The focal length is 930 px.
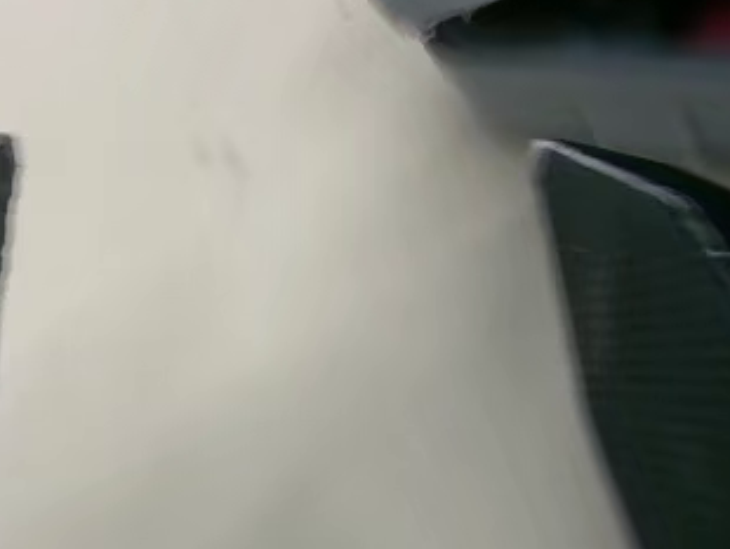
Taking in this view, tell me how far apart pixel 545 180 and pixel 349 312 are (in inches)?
1.44

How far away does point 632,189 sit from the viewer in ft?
0.268

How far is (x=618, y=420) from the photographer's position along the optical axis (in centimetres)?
8.4

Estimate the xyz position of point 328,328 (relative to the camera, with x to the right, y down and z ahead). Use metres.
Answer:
(-0.005, 0.007, 0.124)

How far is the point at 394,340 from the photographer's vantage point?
119mm

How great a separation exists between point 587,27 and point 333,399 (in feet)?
0.179

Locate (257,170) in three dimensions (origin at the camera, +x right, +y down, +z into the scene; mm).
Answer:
(-18, -17, 152)

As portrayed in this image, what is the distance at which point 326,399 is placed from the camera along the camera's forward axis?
11.6 cm

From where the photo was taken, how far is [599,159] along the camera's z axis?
9.0 centimetres

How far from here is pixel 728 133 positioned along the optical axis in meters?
0.109

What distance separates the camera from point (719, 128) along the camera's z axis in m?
0.109

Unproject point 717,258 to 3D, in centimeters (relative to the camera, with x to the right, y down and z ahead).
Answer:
(2.5, -0.1, 7.0)

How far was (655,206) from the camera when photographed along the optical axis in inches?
3.05

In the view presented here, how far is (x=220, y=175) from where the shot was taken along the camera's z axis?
0.154 metres
